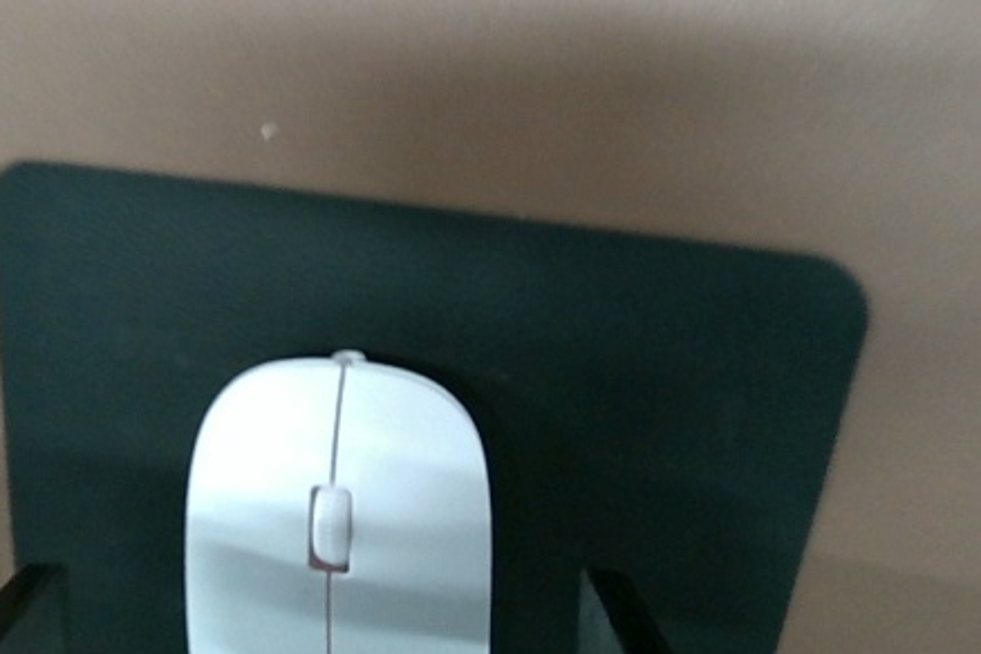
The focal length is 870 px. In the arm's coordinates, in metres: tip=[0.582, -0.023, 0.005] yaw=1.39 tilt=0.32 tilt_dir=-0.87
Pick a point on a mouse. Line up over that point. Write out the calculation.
Mouse: pixel (337, 496)
Where the gripper would land: (326, 588)
Offset right in the picture ≈ 0.002 m
Offset up in the picture ≈ 0.020 m
Picture right, in the arm's axes = (cos(yaw), sin(yaw)) = (cos(1.39), sin(1.39)) = (0.180, 0.984)
Picture up, in the arm's axes = (-sin(yaw), cos(yaw)) = (-0.984, 0.180)
Move = offset right · picture right + offset up · picture up = 0.002 · (0.180, 0.984) + 0.020 · (-0.984, 0.180) = (-0.019, 0.006) m
Target = tip + move = (0.582, -0.023) + (-0.019, 0.006) = (0.563, -0.017) m
Length of the move = √((-0.019)² + 0.006²) = 0.01992 m
Already lined up (within 0.02 m)? 0.01992 < 0.02, so yes
